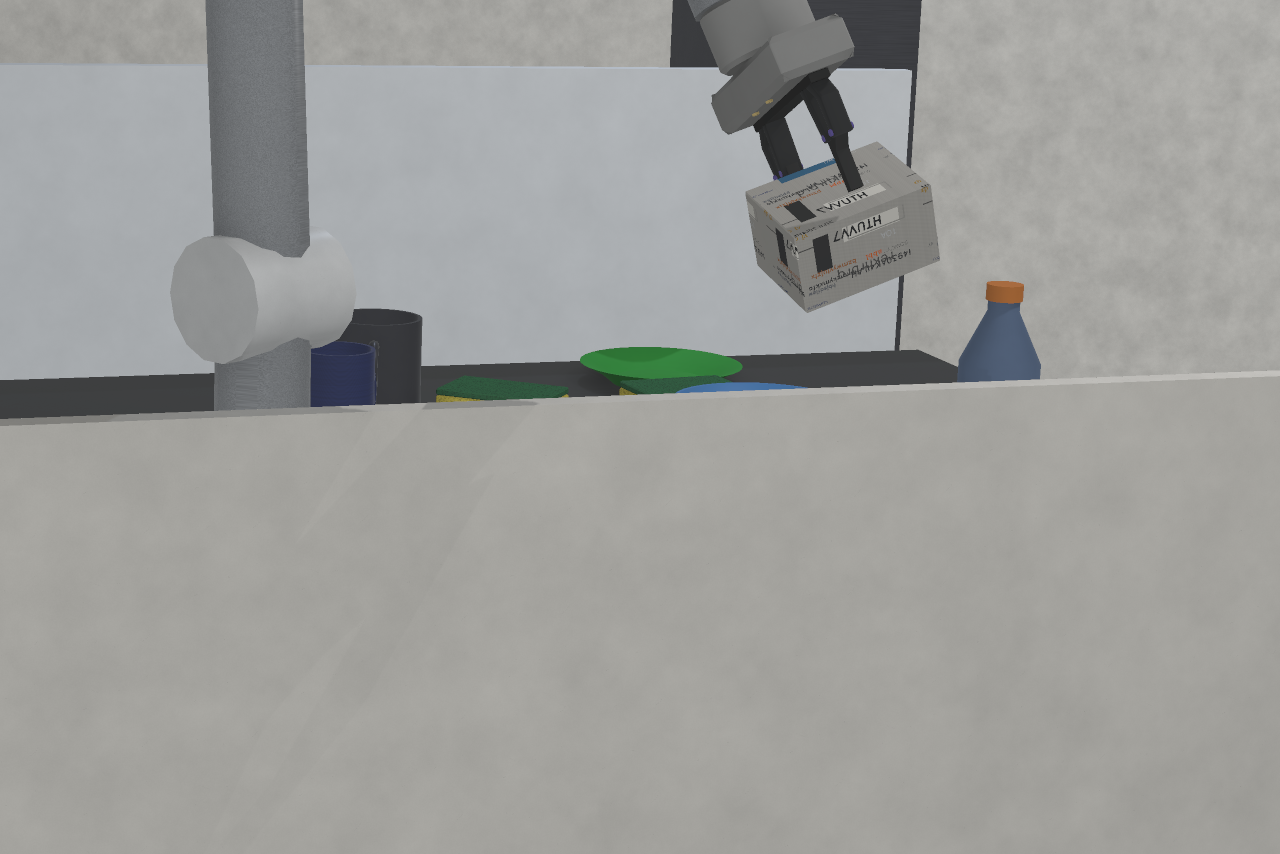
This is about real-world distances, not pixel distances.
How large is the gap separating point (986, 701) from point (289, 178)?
655 millimetres

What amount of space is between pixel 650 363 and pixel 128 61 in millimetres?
3745

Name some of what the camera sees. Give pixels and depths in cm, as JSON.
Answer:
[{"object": "box", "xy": [843, 228], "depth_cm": 175.5}]

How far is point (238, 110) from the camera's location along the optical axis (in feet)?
6.83

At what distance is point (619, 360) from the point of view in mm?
2880

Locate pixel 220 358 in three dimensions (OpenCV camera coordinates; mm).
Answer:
(-318, -52, 2109)

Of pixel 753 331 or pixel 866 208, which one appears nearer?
pixel 866 208

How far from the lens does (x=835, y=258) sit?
1764 millimetres

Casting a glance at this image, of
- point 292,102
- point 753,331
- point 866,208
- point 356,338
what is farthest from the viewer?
point 753,331

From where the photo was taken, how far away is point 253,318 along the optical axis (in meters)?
2.08

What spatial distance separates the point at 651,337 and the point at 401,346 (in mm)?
549

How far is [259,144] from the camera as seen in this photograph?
2.09 meters

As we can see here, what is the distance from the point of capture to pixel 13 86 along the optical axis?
2.74 metres

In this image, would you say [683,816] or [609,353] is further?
[609,353]

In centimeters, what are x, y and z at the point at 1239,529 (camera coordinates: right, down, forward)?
(45.6, 7.8, 211.5)

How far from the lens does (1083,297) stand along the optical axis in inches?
226.91

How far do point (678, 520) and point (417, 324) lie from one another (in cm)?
67.7

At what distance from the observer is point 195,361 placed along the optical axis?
2.87 metres
